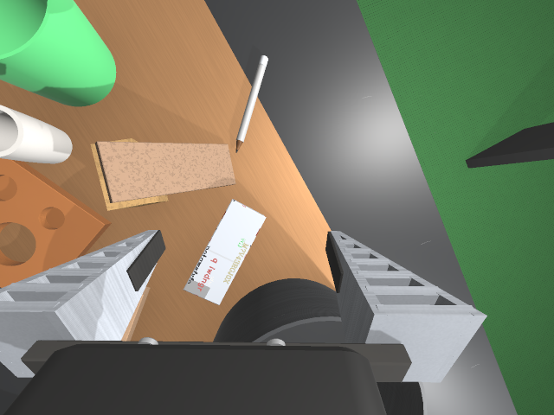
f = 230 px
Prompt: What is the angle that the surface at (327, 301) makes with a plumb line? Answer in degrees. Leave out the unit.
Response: 1

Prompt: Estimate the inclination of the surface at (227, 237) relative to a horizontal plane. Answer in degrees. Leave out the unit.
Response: 0

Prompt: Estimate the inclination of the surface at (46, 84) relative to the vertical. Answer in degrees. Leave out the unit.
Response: 4

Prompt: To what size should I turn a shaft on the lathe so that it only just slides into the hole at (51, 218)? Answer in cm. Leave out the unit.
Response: 2

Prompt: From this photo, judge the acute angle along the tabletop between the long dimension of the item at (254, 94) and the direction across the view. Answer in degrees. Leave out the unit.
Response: 73

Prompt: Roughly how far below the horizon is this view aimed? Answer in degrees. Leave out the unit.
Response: 80

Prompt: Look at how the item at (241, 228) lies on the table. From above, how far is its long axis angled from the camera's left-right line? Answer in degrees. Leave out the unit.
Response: 61

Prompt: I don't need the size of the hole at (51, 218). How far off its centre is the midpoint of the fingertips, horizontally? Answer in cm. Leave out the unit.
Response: 18

